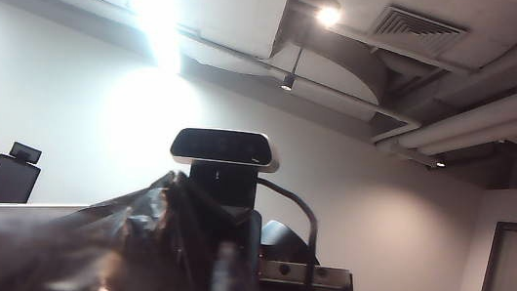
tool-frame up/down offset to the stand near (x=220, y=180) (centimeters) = down: 13
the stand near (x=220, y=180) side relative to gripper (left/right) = right
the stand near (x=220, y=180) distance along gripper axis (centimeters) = 17
